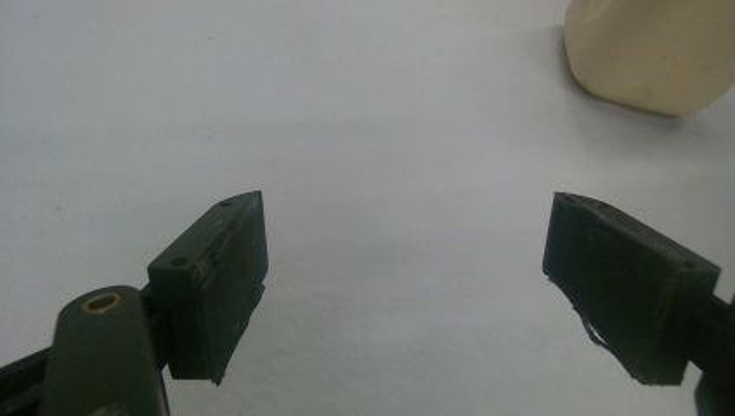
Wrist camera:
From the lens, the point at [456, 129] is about 190 mm away.
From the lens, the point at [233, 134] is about 165 mm away.
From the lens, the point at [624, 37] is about 186 mm away.
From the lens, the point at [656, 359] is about 67 mm away.
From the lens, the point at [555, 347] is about 141 mm away.
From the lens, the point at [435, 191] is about 168 mm away.
